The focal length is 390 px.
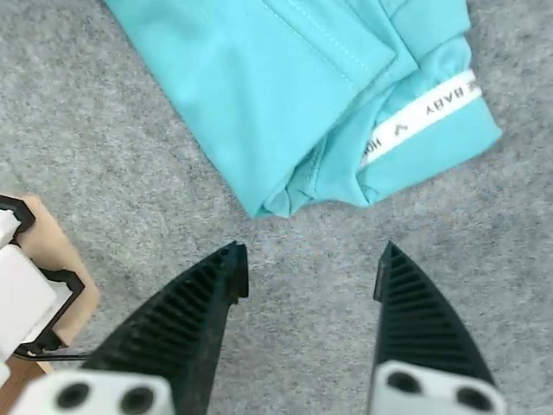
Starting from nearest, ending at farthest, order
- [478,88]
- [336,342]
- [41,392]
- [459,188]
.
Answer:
[41,392] → [478,88] → [459,188] → [336,342]

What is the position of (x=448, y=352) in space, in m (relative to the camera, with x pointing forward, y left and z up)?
(0.084, -0.038, -0.032)

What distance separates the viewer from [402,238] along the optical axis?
20.7cm

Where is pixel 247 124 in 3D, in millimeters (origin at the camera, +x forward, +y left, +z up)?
(175, 11, 34)

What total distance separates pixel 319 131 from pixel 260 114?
0.088 ft

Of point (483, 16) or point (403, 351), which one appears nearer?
point (403, 351)

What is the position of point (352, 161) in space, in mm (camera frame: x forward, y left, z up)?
(176, -36, 18)

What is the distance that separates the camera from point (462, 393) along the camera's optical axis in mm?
73

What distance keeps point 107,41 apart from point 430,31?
0.133 m

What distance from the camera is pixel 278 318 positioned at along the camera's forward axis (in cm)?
24.0

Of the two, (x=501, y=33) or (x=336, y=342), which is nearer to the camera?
(x=501, y=33)

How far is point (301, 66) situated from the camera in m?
0.161

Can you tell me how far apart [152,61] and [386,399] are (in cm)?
15.4

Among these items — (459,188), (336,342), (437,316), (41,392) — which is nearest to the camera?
(41,392)

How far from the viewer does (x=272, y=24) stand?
6.11 inches

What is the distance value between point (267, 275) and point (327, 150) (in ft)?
0.277

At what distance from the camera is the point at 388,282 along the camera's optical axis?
0.111 metres

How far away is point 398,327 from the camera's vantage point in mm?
92

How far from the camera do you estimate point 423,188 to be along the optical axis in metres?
0.194

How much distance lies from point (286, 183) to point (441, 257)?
0.097 meters

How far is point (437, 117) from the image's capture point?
0.537ft

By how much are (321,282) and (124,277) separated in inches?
4.66
